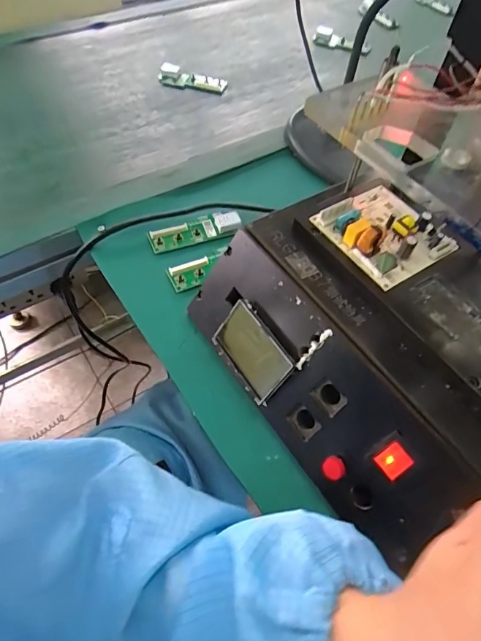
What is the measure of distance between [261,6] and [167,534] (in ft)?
3.193

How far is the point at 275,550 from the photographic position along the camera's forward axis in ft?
0.697

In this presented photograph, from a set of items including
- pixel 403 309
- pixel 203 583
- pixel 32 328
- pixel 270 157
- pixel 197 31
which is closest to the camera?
pixel 203 583

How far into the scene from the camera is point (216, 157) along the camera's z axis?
0.540 metres

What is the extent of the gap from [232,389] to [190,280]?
12.5 centimetres

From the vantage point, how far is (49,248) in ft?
1.480

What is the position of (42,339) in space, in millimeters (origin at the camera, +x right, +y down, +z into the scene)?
(-573, 54, 1253)

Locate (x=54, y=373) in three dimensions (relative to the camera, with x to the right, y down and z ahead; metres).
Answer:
(-0.496, 0.141, 1.155)

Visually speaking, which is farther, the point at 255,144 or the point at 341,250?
the point at 255,144

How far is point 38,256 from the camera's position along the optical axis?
0.454m

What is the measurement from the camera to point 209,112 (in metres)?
0.607

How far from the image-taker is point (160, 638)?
0.217 meters

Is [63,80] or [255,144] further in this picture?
[63,80]

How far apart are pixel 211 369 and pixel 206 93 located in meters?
0.456

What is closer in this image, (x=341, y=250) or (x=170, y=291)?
(x=341, y=250)

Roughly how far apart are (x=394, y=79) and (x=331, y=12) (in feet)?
2.816

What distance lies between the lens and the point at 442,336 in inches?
11.99

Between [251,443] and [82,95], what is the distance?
2.009ft

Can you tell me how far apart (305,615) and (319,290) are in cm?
21.1

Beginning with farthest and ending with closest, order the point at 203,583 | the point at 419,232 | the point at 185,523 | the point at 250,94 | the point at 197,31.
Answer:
the point at 197,31
the point at 250,94
the point at 419,232
the point at 185,523
the point at 203,583

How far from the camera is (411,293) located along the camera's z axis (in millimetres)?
323

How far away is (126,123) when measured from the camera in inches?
22.75

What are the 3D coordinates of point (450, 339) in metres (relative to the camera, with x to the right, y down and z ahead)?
(0.148, 0.013, 0.304)
